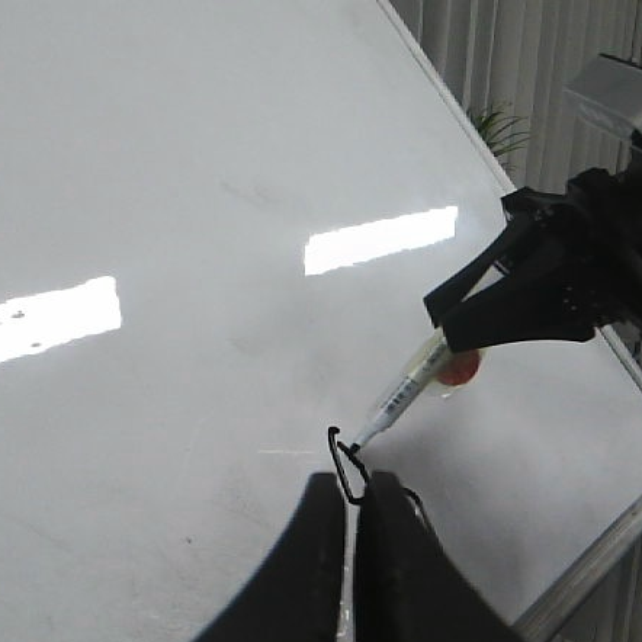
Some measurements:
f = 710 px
whats the distance gripper tips -> the white marker located at 435,355
Tell me briefly.
Around 0.26 metres to the white marker located at 435,355.

